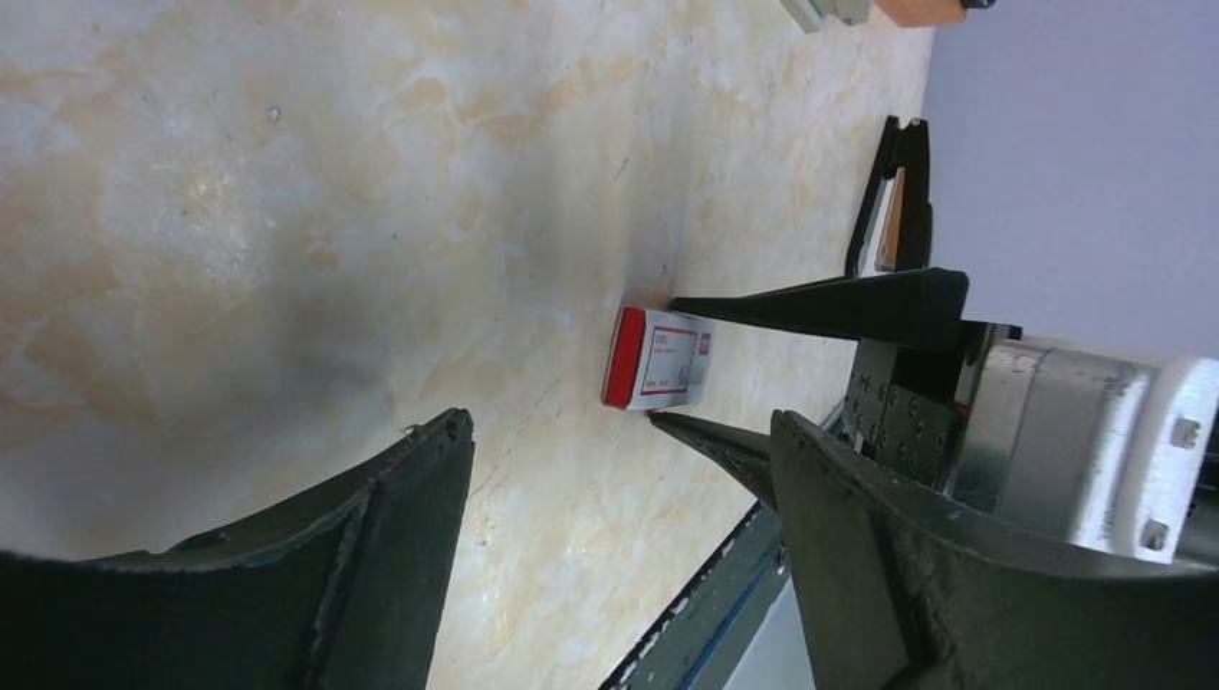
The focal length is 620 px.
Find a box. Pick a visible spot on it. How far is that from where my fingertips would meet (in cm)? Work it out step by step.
Where the fingertips would meet: pixel (619, 426), depth ≈ 14.9 cm
Box: pixel (661, 348), depth ≈ 24.1 cm
Ahead = object depth - fingertip depth = 24.1 - 14.9 = 9.2 cm
Right of the fingertips ≈ 1.6 cm
Down from the fingertips ≈ -1.8 cm
Straight-line distance = √(ahead² + right² + down²) = √(9.2² + 1.6² + (-1.8)²) = 9.5 cm
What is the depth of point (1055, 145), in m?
0.67
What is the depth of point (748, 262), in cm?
33.3
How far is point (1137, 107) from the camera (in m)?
0.62
